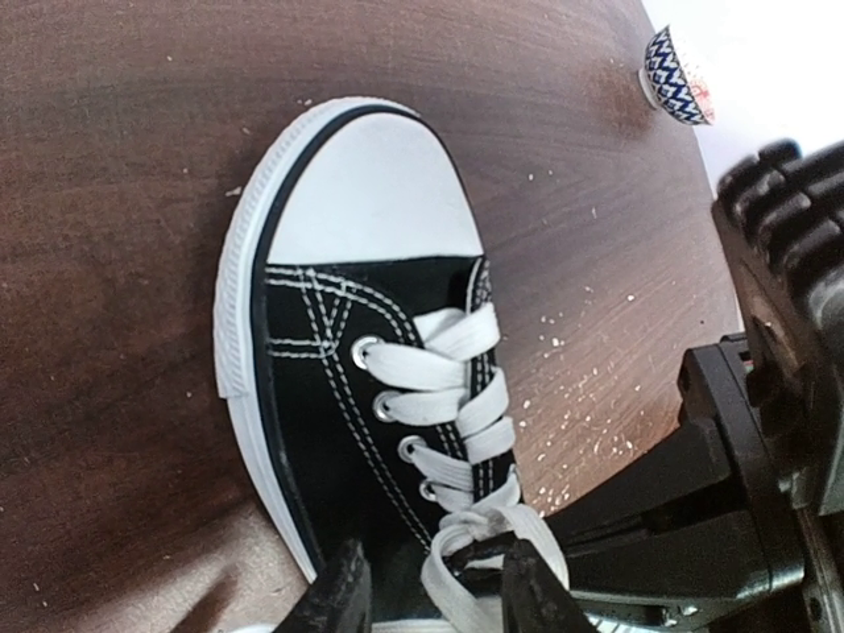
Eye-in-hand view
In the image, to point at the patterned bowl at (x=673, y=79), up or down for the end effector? In the gripper's camera frame, the direction toward the patterned bowl at (x=673, y=79) is up.
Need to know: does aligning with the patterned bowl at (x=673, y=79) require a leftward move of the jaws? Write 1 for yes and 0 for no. 0
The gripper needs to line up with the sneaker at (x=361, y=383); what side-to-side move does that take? Measured left/right from the fingertips, the sneaker at (x=361, y=383) sits 2 centimetres left.
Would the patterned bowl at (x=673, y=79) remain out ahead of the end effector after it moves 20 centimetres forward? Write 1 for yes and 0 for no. 1
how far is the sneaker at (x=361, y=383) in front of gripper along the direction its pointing The axial distance from the jaws to the sneaker at (x=361, y=383) is 4 centimetres.
